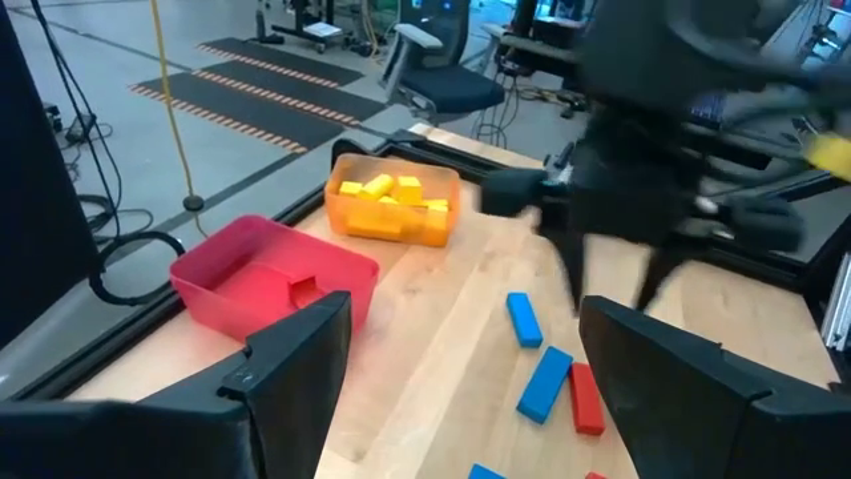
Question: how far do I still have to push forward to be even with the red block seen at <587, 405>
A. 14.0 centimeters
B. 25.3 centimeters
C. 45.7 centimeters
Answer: B

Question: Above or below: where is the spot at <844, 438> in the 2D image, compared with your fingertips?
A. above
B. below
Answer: B

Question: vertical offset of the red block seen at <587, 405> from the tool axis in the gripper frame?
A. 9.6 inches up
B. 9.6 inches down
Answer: B

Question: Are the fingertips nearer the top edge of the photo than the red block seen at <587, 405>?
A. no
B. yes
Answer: B

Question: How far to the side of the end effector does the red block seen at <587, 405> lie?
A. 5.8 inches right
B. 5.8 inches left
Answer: A

